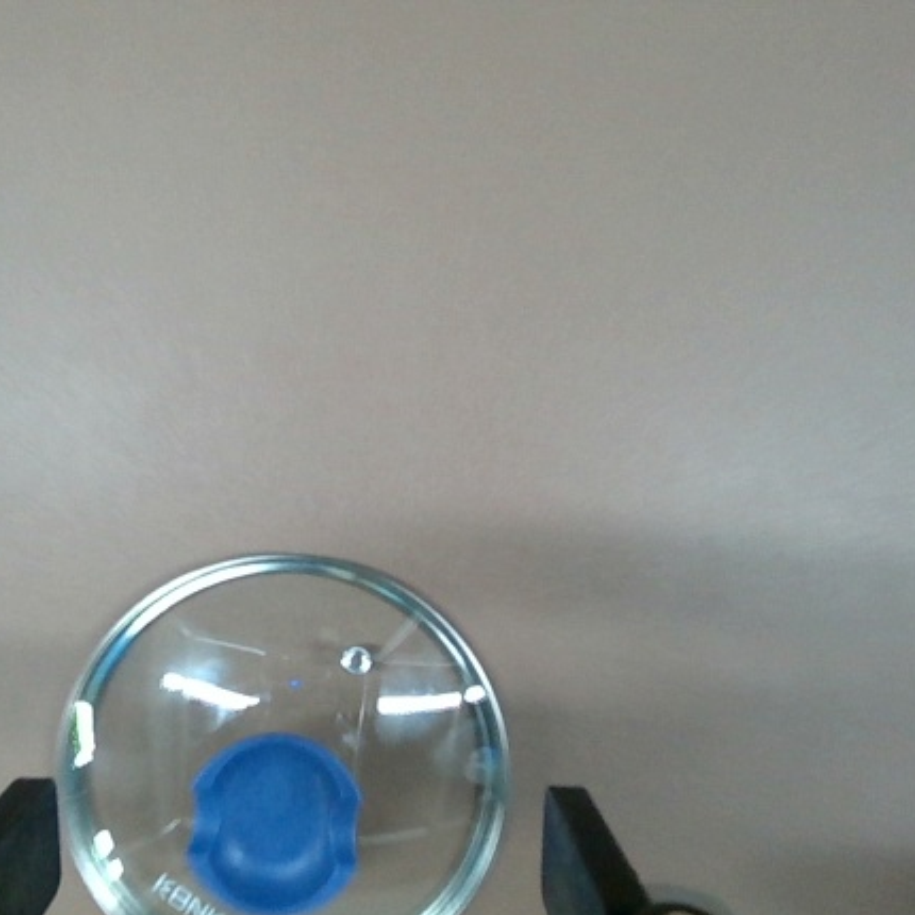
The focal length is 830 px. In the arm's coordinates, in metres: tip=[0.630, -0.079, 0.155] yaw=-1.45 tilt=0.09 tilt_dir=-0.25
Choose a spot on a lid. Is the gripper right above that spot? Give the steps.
Lid: pixel (411, 703)
Spot straight below the gripper: (315, 678)
Offset right in the picture ≈ 0.038 m
Offset up in the picture ≈ -0.011 m
Picture right, in the arm's axes = (cos(yaw), sin(yaw)) = (cos(-1.45), sin(-1.45)) = (0.121, -0.993)
Picture up, in the arm's axes = (-sin(yaw), cos(yaw)) = (0.993, 0.121)
Move = offset right × picture right + offset up × picture up = 0.038 × (0.121, -0.993) + (-0.011) × (0.993, 0.121) = (-0.006, -0.039) m
New position = tip + move = (0.630, -0.079) + (-0.006, -0.039) = (0.624, -0.118) m
Length of the move = √((-0.006)² + (-0.039)²) = 0.039 m
Lined up (within 0.02 m)? 0.039 ≥ 0.02, so no
